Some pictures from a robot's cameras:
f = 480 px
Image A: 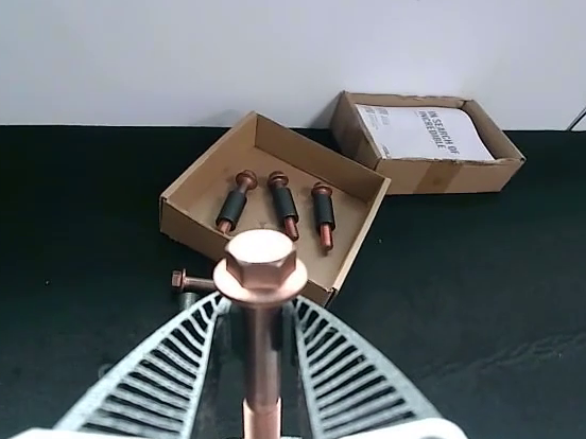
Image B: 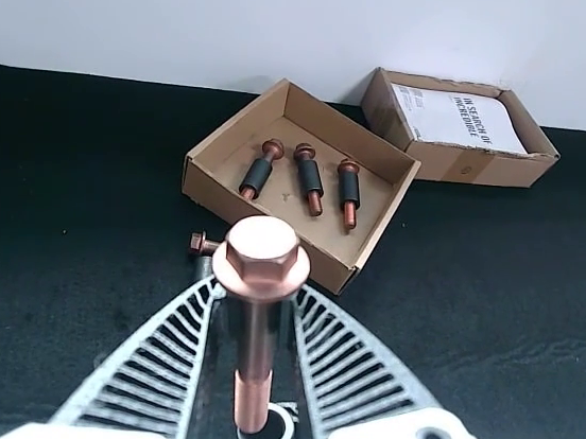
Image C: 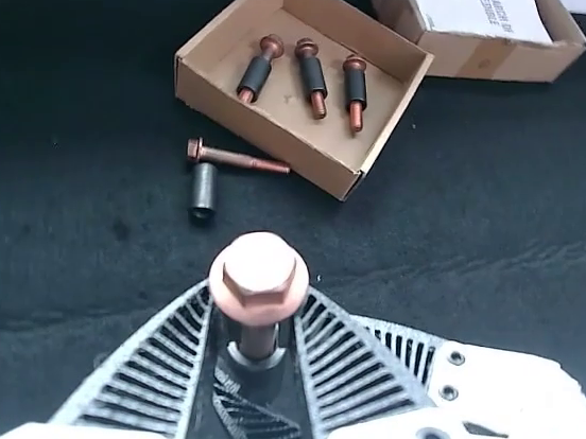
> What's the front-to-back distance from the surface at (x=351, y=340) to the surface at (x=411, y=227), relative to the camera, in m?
0.255
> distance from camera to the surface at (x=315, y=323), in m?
0.108
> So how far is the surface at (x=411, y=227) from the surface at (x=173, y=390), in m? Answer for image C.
0.291
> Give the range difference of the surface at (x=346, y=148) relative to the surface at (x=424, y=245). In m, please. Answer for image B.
0.074
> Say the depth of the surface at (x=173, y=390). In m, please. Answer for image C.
0.090
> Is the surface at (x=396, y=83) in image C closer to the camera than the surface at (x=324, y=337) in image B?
No.
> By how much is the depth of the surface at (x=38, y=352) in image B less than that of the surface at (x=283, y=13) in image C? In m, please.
0.084
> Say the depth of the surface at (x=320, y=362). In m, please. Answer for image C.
0.099
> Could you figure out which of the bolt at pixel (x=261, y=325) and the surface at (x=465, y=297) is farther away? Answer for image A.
surface at (x=465, y=297)
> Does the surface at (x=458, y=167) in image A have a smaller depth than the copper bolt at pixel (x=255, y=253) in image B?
No.
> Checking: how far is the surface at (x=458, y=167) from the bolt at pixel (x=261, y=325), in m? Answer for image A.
0.486
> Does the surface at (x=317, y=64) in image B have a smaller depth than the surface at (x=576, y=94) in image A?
Yes.
